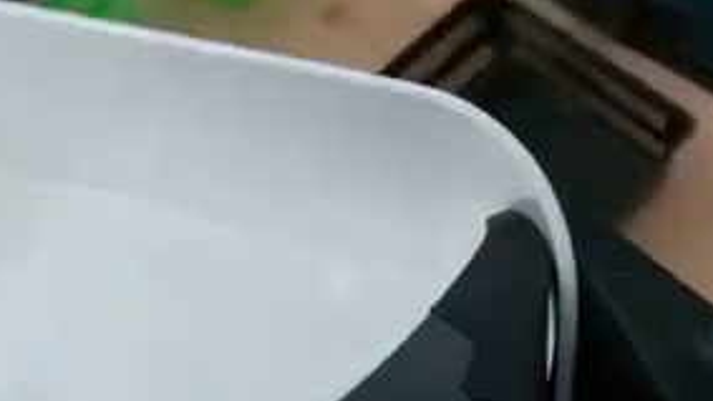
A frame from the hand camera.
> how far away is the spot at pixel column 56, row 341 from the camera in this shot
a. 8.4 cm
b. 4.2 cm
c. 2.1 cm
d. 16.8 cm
d
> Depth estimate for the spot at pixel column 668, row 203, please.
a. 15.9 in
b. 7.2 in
a
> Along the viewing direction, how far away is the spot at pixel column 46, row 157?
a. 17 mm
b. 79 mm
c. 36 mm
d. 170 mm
d
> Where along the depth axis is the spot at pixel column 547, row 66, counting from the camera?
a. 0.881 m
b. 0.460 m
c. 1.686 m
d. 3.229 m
b
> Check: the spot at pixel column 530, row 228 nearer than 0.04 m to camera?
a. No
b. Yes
a
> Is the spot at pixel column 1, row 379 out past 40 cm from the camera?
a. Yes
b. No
b
